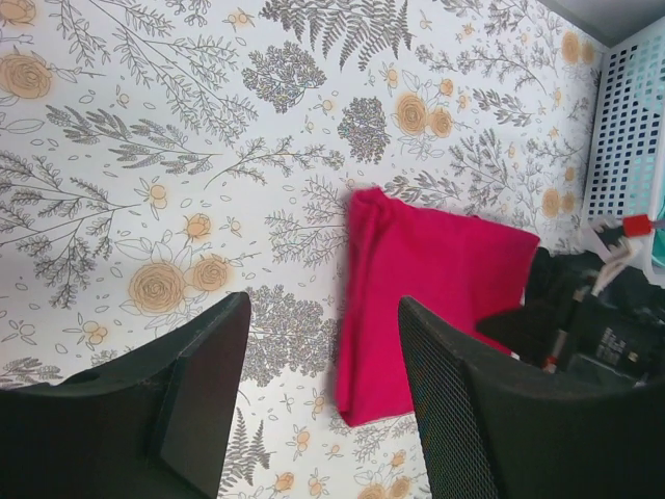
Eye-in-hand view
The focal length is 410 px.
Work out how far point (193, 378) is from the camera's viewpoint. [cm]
Looks like 8.9 centimeters.
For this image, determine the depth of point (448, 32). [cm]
Around 42.0 centimeters.
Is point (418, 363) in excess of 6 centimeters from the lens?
yes
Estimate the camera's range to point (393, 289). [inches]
Estimated at 16.0 inches.
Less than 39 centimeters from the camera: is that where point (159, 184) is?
yes
